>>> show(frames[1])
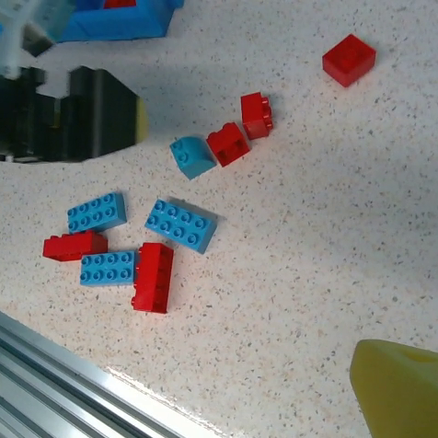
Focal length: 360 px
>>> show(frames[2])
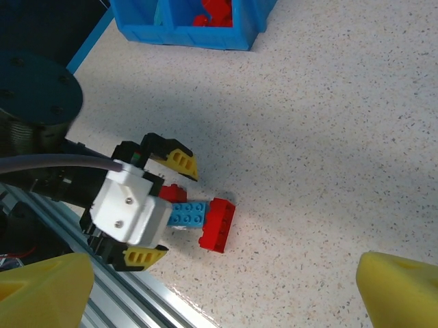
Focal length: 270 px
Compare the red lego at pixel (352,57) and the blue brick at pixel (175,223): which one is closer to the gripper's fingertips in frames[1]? The blue brick
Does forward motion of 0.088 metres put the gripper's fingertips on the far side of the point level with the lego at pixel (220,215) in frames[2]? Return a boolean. False
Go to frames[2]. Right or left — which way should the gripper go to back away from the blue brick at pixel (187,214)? Right
